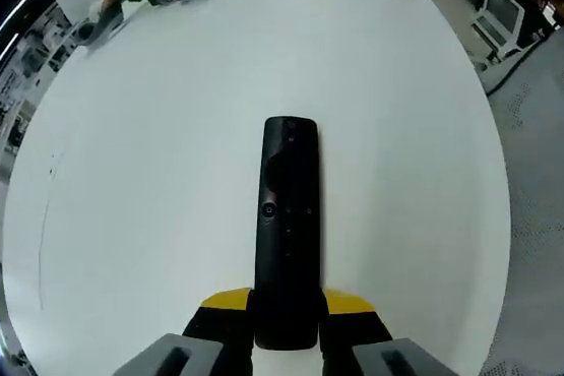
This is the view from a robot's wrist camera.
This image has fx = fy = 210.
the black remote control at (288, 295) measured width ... 3.4 centimeters.
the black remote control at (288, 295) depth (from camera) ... 10.0 centimeters.
